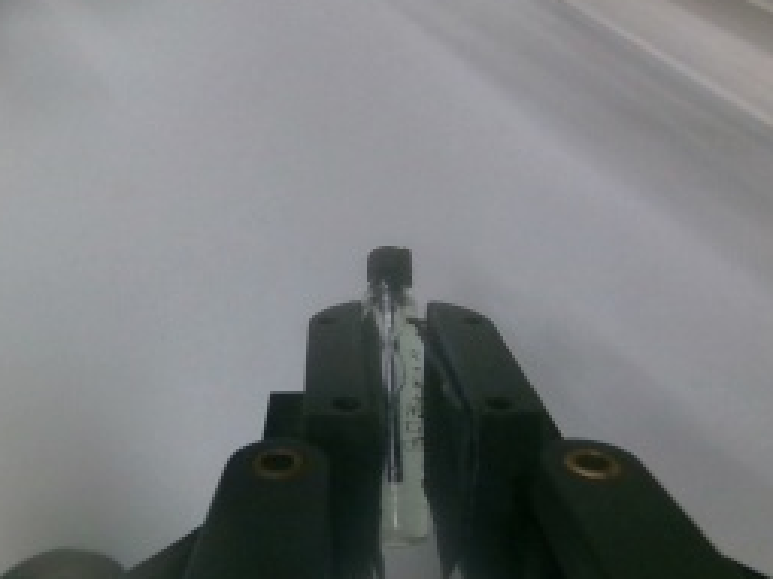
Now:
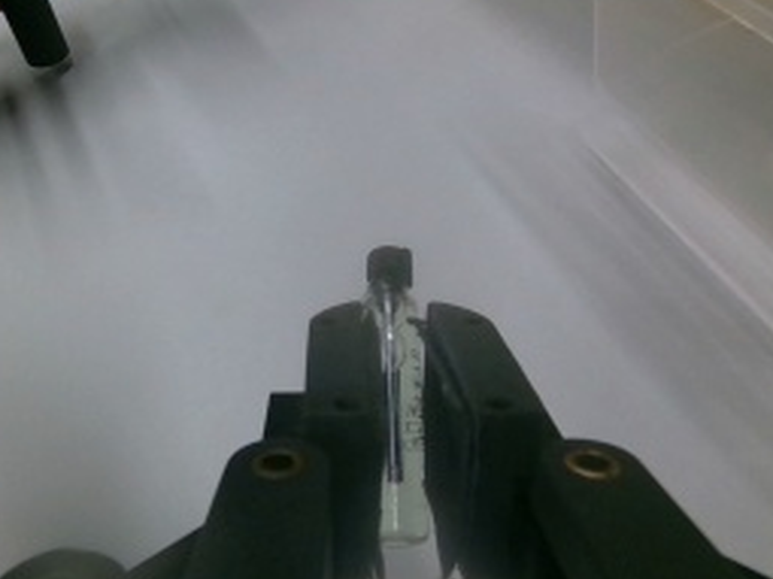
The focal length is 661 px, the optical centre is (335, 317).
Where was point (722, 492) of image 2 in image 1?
[730, 291]
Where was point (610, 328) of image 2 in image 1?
[575, 145]
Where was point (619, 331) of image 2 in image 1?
[586, 147]
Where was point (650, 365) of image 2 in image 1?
[626, 175]
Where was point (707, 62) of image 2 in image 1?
out of view
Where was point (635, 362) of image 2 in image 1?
[608, 174]
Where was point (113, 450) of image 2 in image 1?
[1, 361]
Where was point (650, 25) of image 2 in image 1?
out of view
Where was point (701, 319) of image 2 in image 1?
[678, 121]
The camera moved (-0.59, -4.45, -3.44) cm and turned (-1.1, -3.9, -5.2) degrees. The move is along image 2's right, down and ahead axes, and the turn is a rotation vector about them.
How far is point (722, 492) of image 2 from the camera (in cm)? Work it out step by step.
Same point in image 1: (730, 291)
Lens distortion: small
Without the rotation = (730, 291) rotated by (1.1, 3.9, 5.2) degrees = (795, 316)
Disparity in y = 316 − 492 = -176 px
Pixels from centre = 316 − 317 = -1 px
Depth = (focal length × move down − pixels from centre × move ahead) ÷ disparity = (661 × (-4.45) − (-1) × (-3.44)) ÷ (-176) = (-2941.45 − 3.44) ÷ (-176) = -2944.89 ÷ (-176) = 16.7 cm
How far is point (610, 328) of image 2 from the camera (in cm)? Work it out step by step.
Same point in image 1: (575, 145)
Lens distortion: small
Without the rotation = (575, 145) rotated by (1.1, 3.9, 5.2) degrees = (644, 152)
Disparity in y = 152 − 328 = -176 px
Pixels from centre = 152 − 317 = -165 px
Depth = (focal length × move down − pixels from centre × move ahead) ÷ disparity = (661 × (-4.45) − (-165) × (-3.44)) ÷ (-176) = (-2941.45 − 567.6) ÷ (-176) = -3509.05 ÷ (-176) = 19.9 cm
